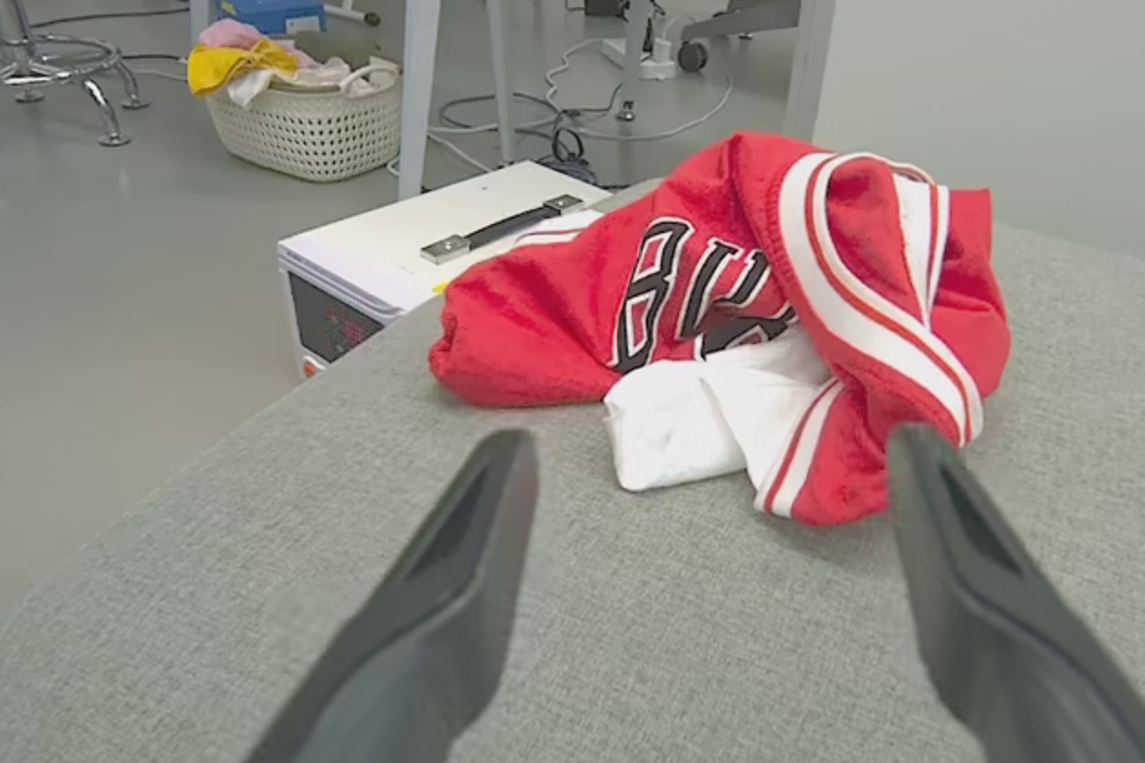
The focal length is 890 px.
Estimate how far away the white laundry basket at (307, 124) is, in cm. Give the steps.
Real size ≈ 12.9 cm
Edges: (302, 90), (317, 180)
Apparent size = √((317 − 302)² + (180 − 90)²) = 91 px
Distance from the camera = focal length × real size / apparent size = 890 × 12.9 / 91 = 126.2 cm
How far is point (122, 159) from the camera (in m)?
1.457
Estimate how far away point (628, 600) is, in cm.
26.1
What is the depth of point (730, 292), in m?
0.324
